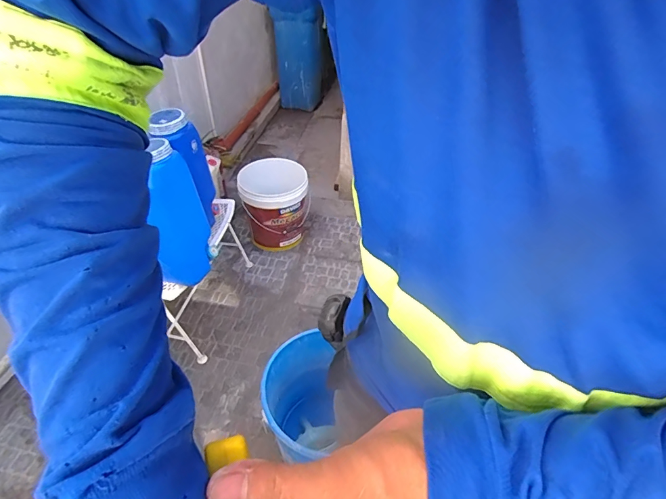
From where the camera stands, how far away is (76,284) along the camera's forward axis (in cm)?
16.7

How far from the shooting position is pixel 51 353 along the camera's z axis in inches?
6.13

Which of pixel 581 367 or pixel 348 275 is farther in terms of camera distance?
pixel 348 275

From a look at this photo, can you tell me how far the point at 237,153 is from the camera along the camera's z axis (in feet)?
8.564

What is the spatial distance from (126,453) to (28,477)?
1.406m

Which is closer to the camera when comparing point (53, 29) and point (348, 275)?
point (53, 29)

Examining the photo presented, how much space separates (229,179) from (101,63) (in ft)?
7.911

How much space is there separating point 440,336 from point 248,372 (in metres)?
1.294

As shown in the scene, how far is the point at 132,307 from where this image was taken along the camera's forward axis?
17.8 cm

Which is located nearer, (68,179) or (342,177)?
(68,179)

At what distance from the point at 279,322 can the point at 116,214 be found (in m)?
1.462

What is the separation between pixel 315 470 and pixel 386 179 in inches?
5.82

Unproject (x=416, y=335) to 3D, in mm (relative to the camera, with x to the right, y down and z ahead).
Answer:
(55, 57, 271)

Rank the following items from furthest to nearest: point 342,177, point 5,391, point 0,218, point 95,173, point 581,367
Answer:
point 342,177 → point 5,391 → point 581,367 → point 95,173 → point 0,218

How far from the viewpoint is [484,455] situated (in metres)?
0.201

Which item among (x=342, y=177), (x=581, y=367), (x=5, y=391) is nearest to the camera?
(x=581, y=367)

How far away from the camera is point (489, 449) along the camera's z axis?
20.3 centimetres

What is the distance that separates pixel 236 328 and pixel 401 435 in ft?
4.716

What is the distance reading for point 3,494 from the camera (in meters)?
1.120

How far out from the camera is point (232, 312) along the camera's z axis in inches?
64.63

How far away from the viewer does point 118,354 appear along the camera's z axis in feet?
0.540

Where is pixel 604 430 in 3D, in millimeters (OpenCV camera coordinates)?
(132, 89, 205)

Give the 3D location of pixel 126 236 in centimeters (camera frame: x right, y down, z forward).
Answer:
(-9.8, -0.6, 18.6)
